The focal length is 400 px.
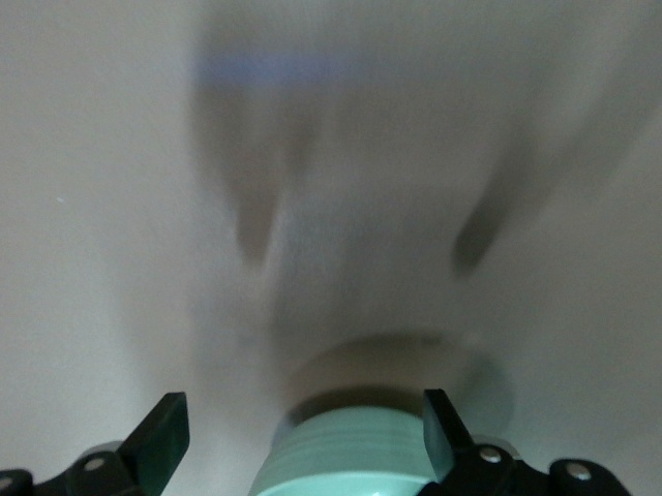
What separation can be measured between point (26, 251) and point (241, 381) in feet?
0.40

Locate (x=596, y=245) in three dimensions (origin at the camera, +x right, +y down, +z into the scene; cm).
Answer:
(11.1, -0.2, 16.7)

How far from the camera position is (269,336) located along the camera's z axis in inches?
7.98

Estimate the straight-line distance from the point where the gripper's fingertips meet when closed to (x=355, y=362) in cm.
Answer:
5.1

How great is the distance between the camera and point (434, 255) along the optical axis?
6.81 inches

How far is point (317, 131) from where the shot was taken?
14.7 cm

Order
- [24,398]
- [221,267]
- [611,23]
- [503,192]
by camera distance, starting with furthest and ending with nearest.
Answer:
[24,398]
[221,267]
[503,192]
[611,23]

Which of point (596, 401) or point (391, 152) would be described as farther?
point (596, 401)

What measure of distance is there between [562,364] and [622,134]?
119mm

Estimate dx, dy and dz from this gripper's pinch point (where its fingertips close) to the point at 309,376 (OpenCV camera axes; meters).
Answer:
(-0.002, 0.009, 0.053)

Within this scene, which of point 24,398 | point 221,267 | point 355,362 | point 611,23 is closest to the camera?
point 611,23

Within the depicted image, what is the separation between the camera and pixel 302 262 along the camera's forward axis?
0.18 m

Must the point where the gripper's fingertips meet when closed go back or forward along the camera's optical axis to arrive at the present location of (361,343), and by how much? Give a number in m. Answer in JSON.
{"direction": "forward", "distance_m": 0.039}

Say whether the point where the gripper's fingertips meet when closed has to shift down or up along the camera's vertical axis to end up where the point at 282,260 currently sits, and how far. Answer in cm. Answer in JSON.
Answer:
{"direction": "up", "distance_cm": 5.5}

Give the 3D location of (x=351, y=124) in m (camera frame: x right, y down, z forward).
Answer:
(0.006, -0.045, 0.145)

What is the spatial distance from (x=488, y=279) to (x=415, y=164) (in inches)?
2.56

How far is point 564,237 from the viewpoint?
16.6 centimetres

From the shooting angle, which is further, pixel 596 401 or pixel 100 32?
pixel 596 401

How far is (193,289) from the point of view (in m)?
0.19

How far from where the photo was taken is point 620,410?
0.22 m

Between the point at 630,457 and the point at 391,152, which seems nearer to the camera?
the point at 391,152

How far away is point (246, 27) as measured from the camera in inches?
5.10

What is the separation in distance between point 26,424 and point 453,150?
0.990 feet

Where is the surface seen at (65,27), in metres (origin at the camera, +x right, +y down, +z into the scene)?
(-0.089, -0.074, 0.132)

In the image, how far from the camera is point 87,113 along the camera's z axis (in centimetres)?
14.7

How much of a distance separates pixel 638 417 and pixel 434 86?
221mm

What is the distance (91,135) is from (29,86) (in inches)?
0.96
